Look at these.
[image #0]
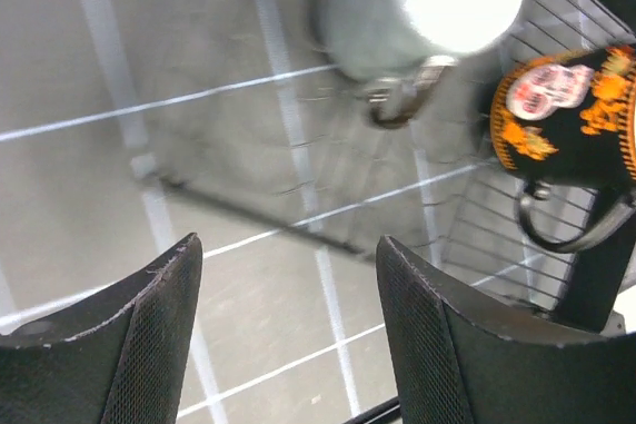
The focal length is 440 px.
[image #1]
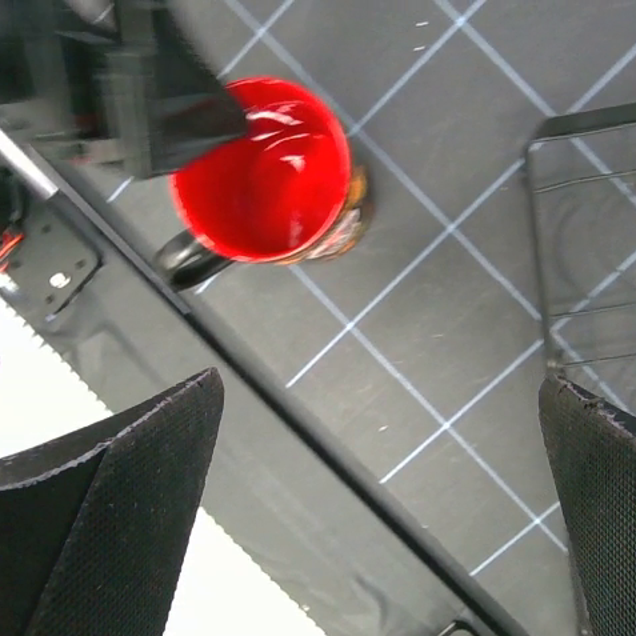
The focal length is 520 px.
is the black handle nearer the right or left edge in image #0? right
